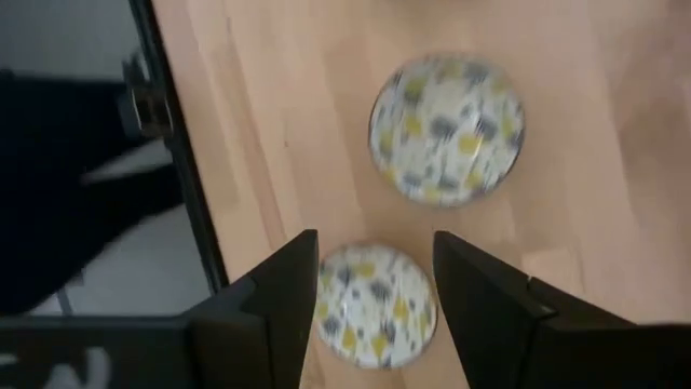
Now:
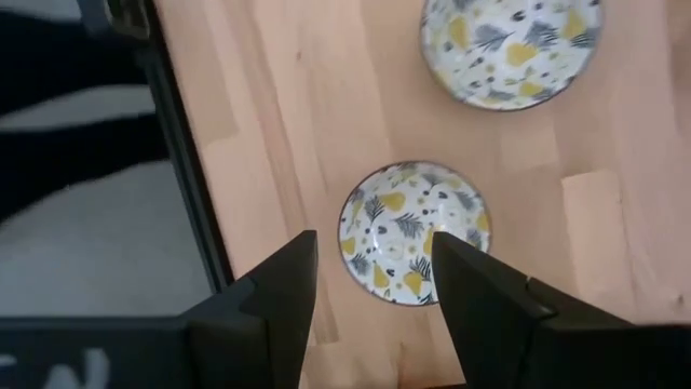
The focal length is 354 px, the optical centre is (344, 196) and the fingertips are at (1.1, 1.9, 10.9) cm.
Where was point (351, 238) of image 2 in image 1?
[324, 302]
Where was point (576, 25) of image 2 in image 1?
[507, 127]
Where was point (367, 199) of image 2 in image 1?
[339, 268]
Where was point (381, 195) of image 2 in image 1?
[352, 263]
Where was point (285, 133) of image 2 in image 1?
[277, 204]
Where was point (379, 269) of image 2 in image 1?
[350, 330]
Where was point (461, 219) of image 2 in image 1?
[421, 291]
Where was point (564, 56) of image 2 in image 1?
[501, 151]
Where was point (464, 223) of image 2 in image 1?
[423, 294]
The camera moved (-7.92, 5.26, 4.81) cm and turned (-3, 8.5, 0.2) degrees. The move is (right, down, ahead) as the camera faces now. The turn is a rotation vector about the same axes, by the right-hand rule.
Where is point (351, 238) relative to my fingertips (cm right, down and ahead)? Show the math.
Match in image 1: (324, 302)
Lens distortion: small
With the camera's turn undone = (324, 302) rotated by (3, -8.5, -0.2) degrees = (271, 284)
Disparity in x = 271 - 351 = -80 px
Pixels from centre = 271 - 344 = -73 px
Depth = (focal length · move right - pixels from centre · move ahead) / disparity = (354 · (-7.92) - (-73) · 4.81) / (-80) = (-2803.68 - (-351.13)) / (-80) = -2452.55 / (-80) = 30.7 cm
Right of the camera = (x - centre x) · depth / focal length = (351 - 344) · 30.7 / 354 = 0.6 cm
Down from the camera = (y - centre y) · depth / focal length = (238 - 196) · 30.7 / 354 = 3.6 cm
From the fingertips = (right, down, depth) - fingertips = (0.6, 3.6, 30.7) - (1.1, 1.9, 10.9) = (-0.5, 1.7, 19.8) cm
Between the fingers? no
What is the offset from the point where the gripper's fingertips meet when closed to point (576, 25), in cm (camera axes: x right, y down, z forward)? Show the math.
Match in image 1: (507, 127)
Lens distortion: small
With the camera's turn undone = (507, 127) rotated by (3, -8.5, -0.2) degrees = (448, 111)
Disparity in x = 448 - 576 = -128 px
Pixels from centre = 448 - 344 = 104 px
Depth = (focal length · move right - pixels from centre · move ahead) / disparity = (354 · (-7.92) - 104 · 4.81) / (-128) = (-2803.68 - 500.24) / (-128) = -3303.92 / (-128) = 25.8 cm
Right of the camera ≈ 17.1 cm
Down from the camera ≈ -12.7 cm
From the fingertips = (right, down, depth) - fingertips = (17.1, -12.7, 25.8) - (1.1, 1.9, 10.9) = (16.0, -14.6, 14.9) cm
Between the fingers? no
